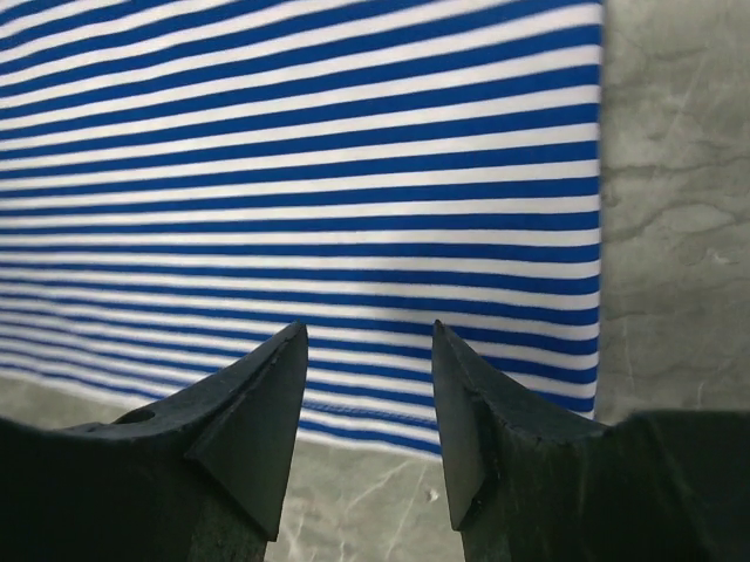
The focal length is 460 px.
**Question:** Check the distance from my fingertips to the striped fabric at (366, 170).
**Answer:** around 5.7cm

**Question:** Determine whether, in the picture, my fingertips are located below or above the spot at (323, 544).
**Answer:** above

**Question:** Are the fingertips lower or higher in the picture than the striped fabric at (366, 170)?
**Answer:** lower

